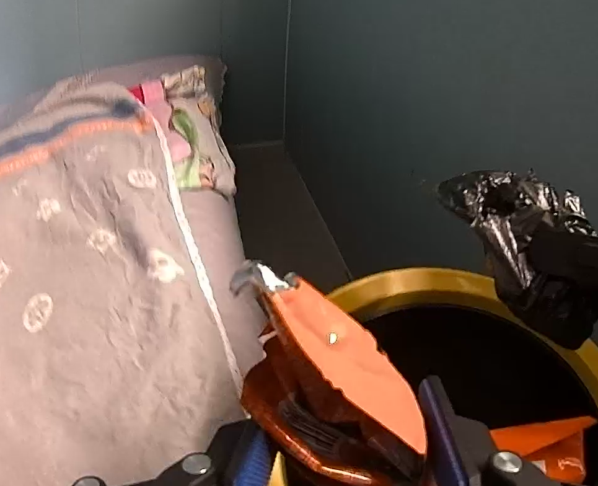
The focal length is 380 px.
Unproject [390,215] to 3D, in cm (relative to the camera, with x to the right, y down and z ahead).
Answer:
(19.4, -6.1, 80.5)

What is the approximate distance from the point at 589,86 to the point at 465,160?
252 mm

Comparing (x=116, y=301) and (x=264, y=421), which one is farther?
(x=116, y=301)

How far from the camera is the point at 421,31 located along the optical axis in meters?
0.57

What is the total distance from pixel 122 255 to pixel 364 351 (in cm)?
37.9

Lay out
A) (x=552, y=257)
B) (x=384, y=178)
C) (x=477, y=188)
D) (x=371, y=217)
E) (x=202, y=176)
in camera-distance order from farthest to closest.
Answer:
(x=371, y=217) > (x=384, y=178) > (x=202, y=176) > (x=477, y=188) > (x=552, y=257)

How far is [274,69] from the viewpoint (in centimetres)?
155.8

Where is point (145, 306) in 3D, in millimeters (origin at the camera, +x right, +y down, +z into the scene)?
(-146, 55, 335)

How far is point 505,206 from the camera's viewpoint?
0.545 ft

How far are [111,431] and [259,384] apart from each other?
0.738ft

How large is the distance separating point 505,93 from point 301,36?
1.09 m

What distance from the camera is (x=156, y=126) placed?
0.64 metres

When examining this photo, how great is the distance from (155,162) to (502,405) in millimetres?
527

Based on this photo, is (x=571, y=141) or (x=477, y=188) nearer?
(x=477, y=188)

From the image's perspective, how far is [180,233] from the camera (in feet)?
1.41

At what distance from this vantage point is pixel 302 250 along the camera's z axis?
1.16 m

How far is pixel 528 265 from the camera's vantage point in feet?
0.43

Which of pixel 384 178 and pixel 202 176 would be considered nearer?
pixel 202 176

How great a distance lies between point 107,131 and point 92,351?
447 mm

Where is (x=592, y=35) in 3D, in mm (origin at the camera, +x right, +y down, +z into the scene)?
(283, -232, 261)

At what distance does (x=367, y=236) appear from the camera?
0.95m

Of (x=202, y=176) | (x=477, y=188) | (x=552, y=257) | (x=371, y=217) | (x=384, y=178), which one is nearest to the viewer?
(x=552, y=257)

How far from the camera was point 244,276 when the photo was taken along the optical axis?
9.0cm
